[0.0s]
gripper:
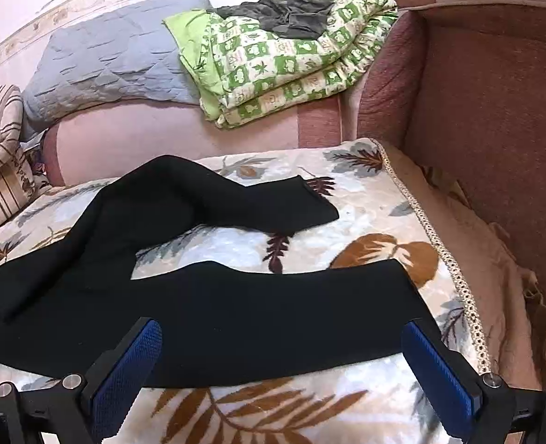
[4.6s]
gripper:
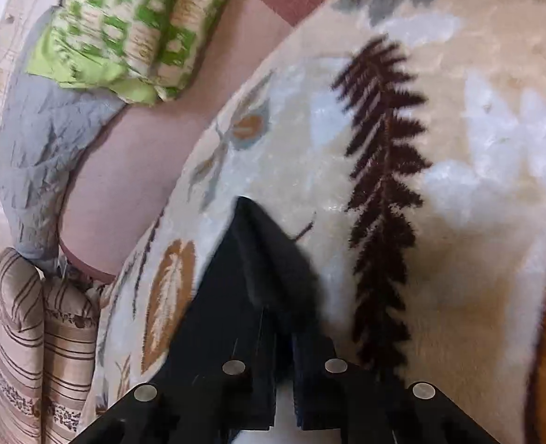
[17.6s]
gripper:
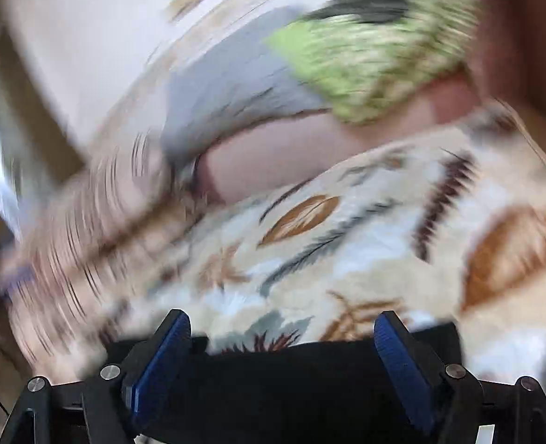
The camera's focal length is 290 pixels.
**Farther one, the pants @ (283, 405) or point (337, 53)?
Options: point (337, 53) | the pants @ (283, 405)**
point (337, 53)

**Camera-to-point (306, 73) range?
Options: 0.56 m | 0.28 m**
0.56 m

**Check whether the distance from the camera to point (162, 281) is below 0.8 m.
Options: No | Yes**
Yes

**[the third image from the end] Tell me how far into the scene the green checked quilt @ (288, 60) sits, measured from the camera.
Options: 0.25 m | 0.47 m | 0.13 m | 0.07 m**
0.47 m

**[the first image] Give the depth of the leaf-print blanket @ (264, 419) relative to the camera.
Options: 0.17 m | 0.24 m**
0.17 m

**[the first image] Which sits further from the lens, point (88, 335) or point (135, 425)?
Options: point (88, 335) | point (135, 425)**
point (88, 335)

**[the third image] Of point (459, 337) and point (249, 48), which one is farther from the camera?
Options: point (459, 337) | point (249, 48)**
point (249, 48)

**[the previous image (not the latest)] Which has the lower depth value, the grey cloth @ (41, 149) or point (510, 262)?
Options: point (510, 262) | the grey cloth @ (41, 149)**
point (510, 262)

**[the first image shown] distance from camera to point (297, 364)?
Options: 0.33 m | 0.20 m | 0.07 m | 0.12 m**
0.20 m

